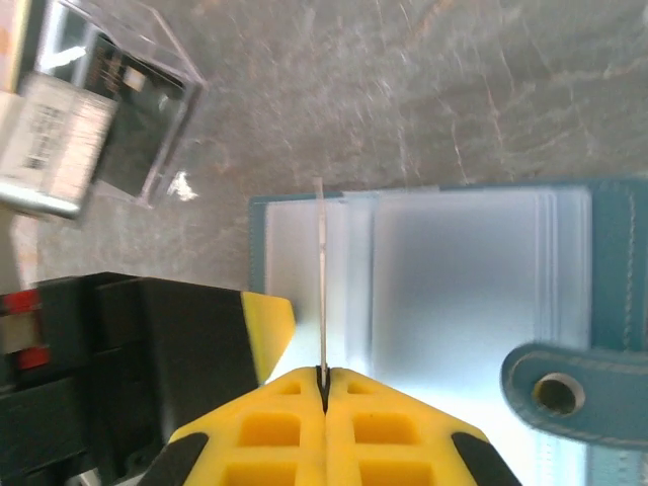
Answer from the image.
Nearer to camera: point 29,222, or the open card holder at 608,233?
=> open card holder at 608,233
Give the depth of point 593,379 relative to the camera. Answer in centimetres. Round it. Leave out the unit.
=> 10
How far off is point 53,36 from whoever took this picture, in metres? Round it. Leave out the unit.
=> 0.24
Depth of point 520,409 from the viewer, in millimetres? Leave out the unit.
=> 116
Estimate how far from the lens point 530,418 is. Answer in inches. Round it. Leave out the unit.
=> 5
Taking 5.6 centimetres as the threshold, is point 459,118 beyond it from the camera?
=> yes
